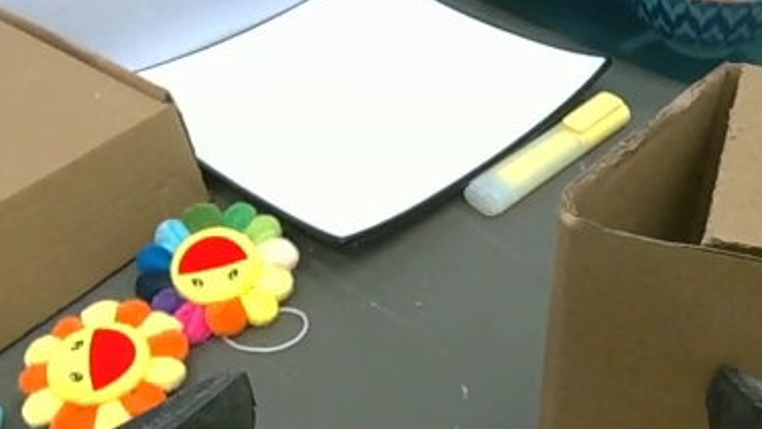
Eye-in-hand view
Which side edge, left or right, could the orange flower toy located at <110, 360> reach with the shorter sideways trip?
Left.
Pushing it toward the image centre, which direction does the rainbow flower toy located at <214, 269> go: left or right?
Right.
